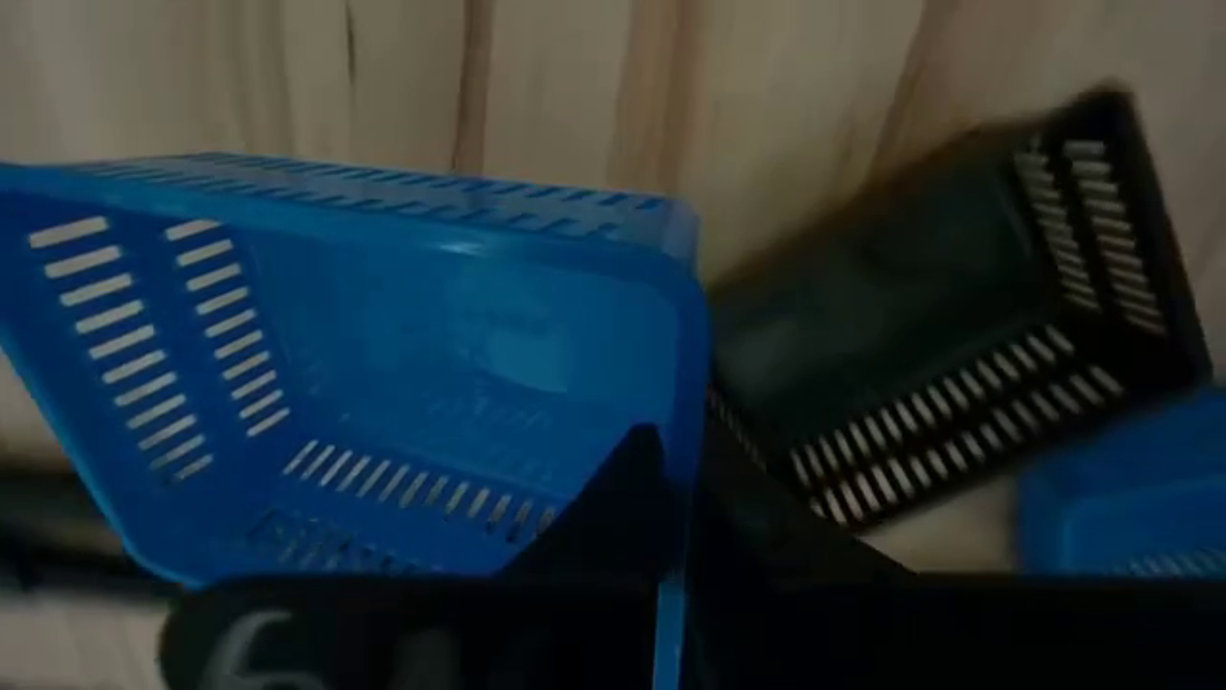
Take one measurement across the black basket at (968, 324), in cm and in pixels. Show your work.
Actual size ~ 10.6 cm
Edges: (889, 183), (1012, 461)
Size in pixels = sqrt((1012 - 889)**2 + (461 - 183)**2) = 304 px
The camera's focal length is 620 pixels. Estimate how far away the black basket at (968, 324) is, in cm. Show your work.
Depth = focal length * actual size / size in pixels = 620 * 10.6 / 304 = 21.6 cm
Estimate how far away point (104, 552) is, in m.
0.294
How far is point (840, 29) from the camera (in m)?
0.193
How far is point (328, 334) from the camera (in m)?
0.164
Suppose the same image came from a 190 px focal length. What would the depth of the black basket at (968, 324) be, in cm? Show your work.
Depth = focal length * actual size / size in pixels = 190 * 10.6 / 304 = 6.6 cm
